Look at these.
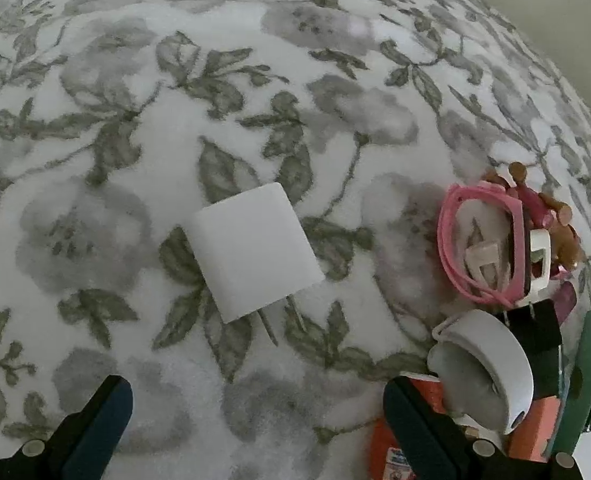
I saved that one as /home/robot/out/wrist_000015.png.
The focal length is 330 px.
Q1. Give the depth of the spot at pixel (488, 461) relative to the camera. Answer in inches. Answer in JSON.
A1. {"answer_in": 2.3}

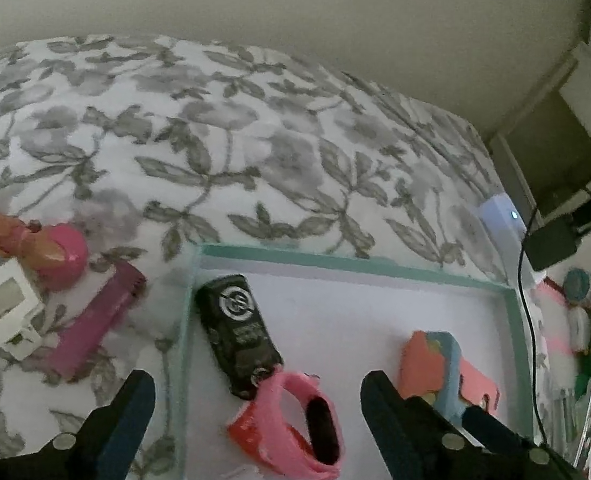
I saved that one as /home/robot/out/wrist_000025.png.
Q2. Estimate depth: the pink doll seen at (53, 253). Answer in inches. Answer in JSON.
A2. {"answer_in": 5.6}

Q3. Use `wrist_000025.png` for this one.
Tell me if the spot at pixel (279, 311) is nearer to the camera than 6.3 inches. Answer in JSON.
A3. {"answer": false}

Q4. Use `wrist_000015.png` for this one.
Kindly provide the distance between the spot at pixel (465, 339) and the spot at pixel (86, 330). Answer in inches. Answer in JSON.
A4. {"answer_in": 6.3}

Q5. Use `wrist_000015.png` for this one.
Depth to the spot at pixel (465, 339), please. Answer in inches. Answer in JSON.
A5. {"answer_in": 4.7}

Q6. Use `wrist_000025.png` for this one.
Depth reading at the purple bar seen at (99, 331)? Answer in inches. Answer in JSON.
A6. {"answer_in": 6.2}

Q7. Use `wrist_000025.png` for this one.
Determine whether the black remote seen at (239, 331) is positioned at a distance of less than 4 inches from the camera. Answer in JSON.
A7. {"answer": false}

